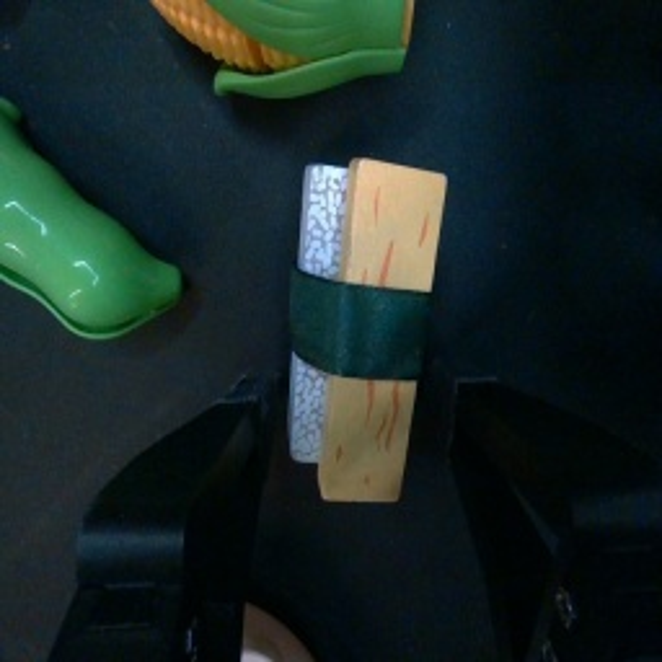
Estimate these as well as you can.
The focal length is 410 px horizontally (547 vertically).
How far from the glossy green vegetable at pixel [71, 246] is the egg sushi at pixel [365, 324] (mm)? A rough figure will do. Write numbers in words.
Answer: eighty-nine millimetres
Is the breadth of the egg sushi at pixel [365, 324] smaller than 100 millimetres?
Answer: yes
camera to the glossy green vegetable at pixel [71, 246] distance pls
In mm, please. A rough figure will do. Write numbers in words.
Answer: one hundred nineteen millimetres
